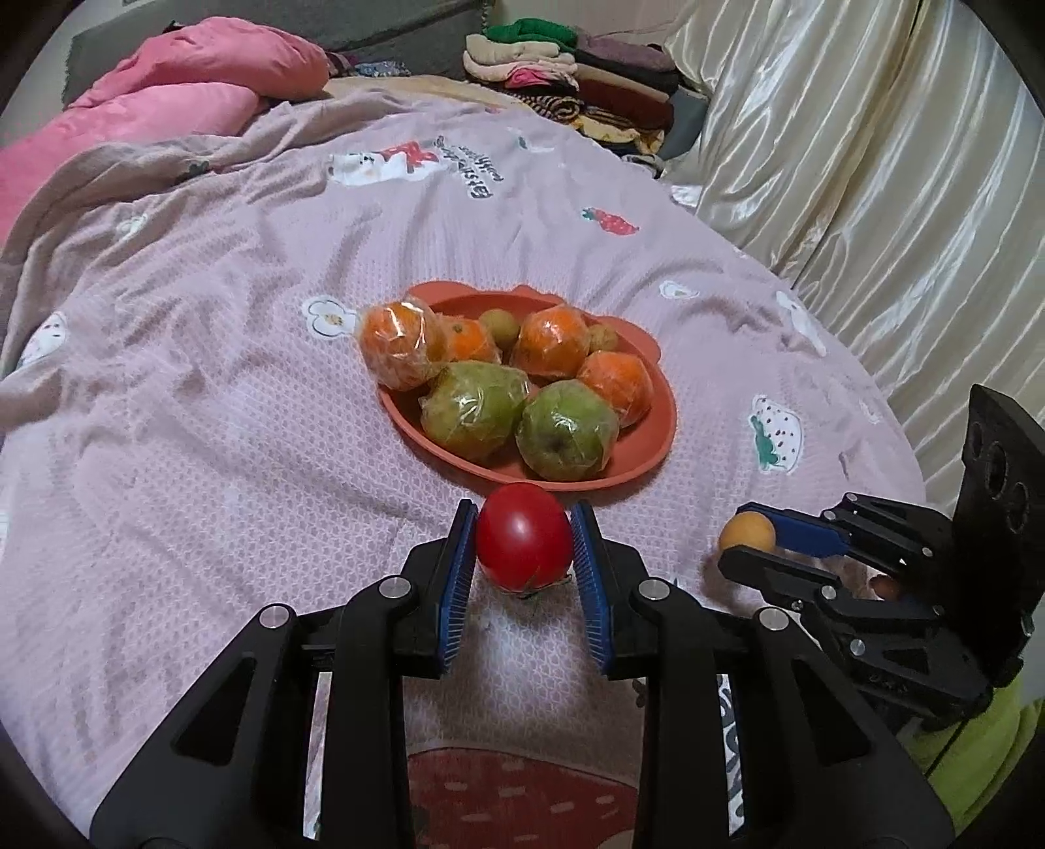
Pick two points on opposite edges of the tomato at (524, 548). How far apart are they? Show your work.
True size ≈ 3.2 cm
Edges: (524, 482), (524, 592)
Size in the image = 592 - 482 = 110 px
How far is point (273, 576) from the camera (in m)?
0.119
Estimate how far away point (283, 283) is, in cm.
19.9
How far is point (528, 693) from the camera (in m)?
0.123
